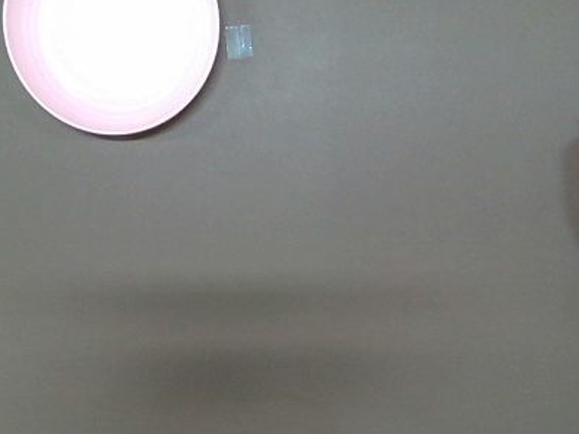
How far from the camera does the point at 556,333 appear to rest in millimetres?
590

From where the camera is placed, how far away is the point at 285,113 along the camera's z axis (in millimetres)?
553

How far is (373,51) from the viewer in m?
0.55

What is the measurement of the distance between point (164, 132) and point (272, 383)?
27.7 centimetres

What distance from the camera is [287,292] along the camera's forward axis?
0.57 m

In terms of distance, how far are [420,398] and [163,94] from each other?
0.40 metres

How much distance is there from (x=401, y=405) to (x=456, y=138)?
0.28 metres

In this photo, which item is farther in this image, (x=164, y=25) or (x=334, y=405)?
(x=334, y=405)

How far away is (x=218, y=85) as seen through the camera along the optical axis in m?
0.55

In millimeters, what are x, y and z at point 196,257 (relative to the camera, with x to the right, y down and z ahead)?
(-93, 41, 563)

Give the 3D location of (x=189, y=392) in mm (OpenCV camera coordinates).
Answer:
(-104, 183, 577)

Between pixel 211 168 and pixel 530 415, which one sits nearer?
pixel 211 168

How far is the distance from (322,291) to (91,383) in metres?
0.26

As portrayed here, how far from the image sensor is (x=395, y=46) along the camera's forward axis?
1.812ft

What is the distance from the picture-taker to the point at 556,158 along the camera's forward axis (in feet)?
1.88

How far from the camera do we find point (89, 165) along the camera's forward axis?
0.55 m

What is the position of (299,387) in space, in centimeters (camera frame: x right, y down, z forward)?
(1.0, 17.8, 58.2)

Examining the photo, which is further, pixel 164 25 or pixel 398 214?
pixel 398 214

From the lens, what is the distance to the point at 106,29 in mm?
531

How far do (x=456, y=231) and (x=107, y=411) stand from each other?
404 mm

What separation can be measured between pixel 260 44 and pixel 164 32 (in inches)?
3.60
